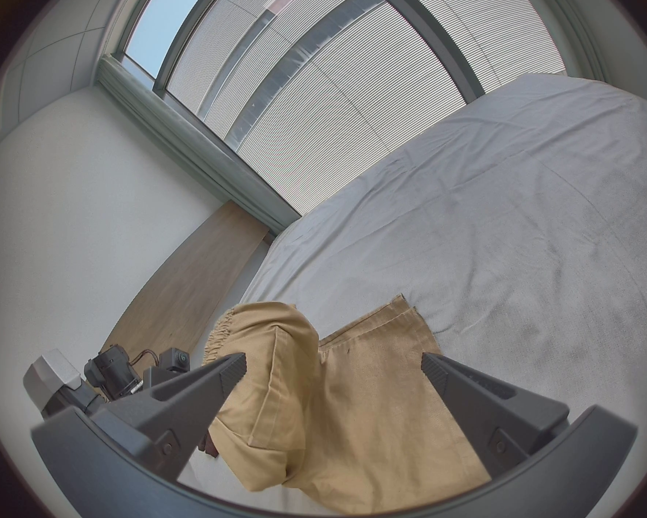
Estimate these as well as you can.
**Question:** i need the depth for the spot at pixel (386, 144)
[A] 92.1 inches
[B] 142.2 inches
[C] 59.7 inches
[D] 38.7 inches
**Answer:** [D]

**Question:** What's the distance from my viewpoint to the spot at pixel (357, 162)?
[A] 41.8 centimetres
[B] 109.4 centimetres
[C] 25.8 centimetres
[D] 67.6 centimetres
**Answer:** [B]

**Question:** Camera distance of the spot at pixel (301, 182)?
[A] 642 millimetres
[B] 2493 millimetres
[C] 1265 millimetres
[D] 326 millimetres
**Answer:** [C]

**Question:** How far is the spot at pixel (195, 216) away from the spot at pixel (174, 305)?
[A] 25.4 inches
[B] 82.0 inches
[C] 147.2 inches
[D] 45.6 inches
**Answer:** [A]

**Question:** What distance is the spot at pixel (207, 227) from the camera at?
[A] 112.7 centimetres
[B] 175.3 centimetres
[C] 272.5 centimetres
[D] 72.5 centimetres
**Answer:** [A]

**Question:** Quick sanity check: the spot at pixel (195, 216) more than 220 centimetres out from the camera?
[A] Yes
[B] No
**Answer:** [B]

